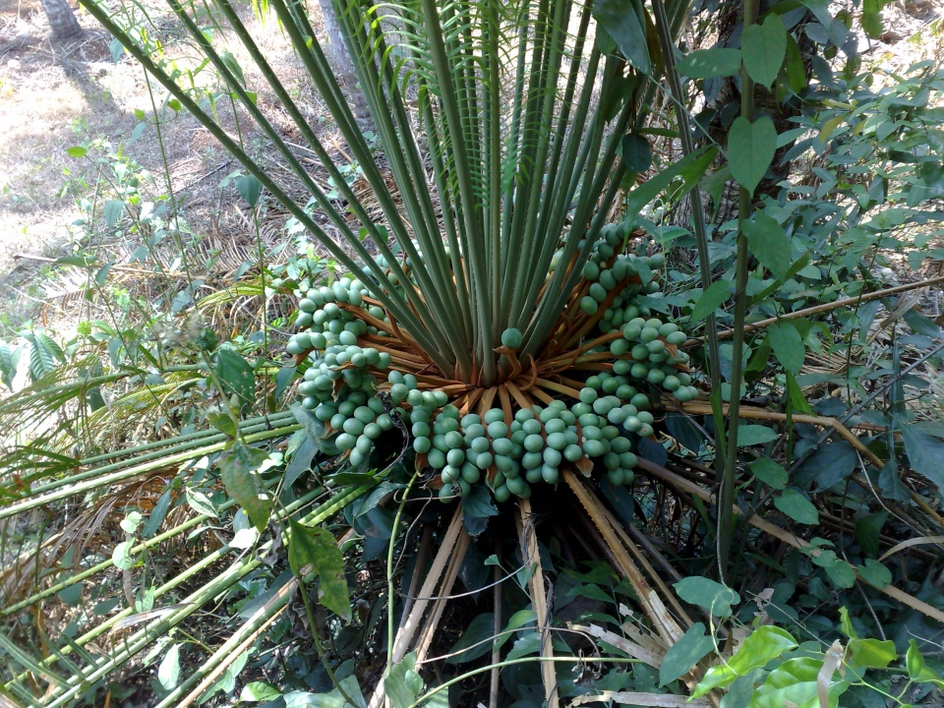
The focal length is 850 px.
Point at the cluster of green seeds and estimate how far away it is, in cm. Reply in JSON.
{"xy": [491, 432], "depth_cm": 158.8}
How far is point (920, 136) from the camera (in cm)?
168.3
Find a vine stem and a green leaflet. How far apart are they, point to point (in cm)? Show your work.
Vine stem: pixel (390, 576), depth ≈ 145.4 cm
Green leaflet: pixel (322, 564), depth ≈ 135.8 cm
Difference in the image plane ≈ 11.0 cm
Depth difference = 145.4 - 135.8 = 9.6 cm
Total distance = √(difference in the image plane² + depth difference²) = √(11.0² + 9.6²) = 14.6 cm
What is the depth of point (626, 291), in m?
1.810
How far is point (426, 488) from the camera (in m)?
1.641
